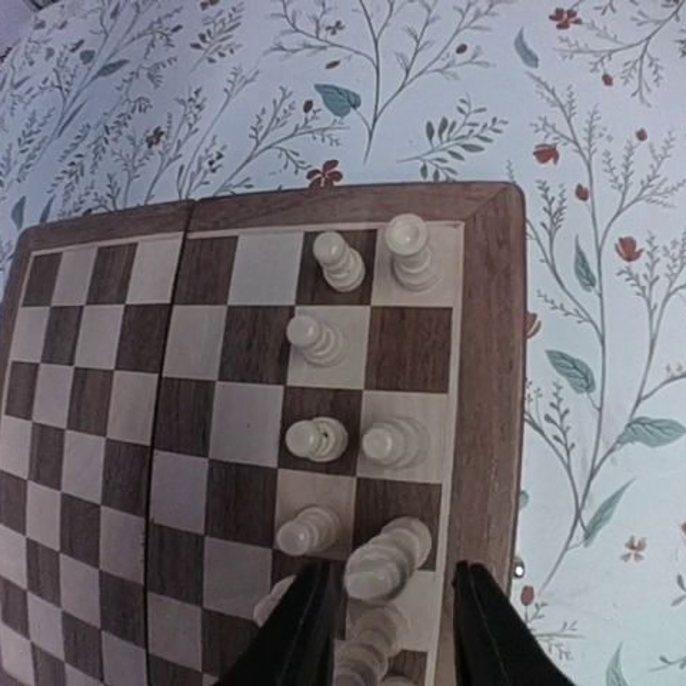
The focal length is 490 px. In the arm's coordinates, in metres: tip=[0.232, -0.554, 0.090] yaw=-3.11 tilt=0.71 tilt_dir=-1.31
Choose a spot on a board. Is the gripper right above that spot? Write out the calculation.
Board: at (149, 479)
Spot straight below the gripper: (403, 571)
Error right in the image ≈ -0.116 m
Error up in the image ≈ 0.015 m
Image right, in the arm's axes = (cos(yaw), sin(yaw)) = (cos(-3.11), sin(-3.11)) = (-1.000, -0.032)
Image up, in the arm's axes = (-sin(yaw), cos(yaw)) = (0.032, -1.000)
Move = error right · image right + error up · image up = -0.116 · (-1.000, -0.032) + 0.015 · (0.032, -1.000) = (0.116, -0.011) m
Goal = tip + move = (0.232, -0.554) + (0.116, -0.011) = (0.348, -0.565) m
Distance to move = √(0.116² + (-0.011)²) = 0.117 m
Lined up (within 0.02 m)? 0.117 ≥ 0.02, so no
